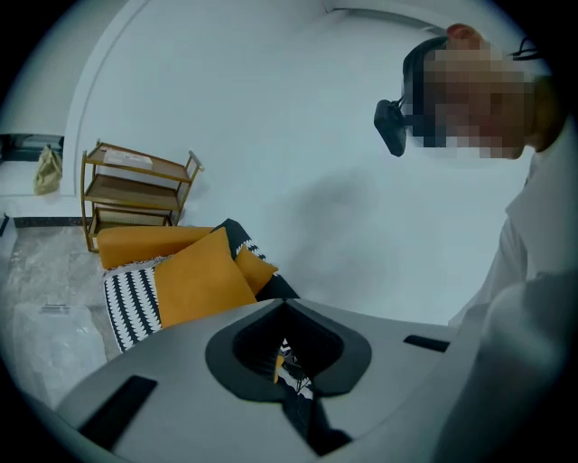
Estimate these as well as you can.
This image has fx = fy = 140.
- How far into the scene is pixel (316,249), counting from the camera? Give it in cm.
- 61.0 cm from the camera.
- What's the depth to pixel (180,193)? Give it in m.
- It's 0.896 m away.
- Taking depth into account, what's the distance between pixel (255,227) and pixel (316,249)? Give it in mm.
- Around 363 mm.
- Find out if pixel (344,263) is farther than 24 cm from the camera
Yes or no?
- yes
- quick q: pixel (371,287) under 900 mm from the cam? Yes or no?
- yes
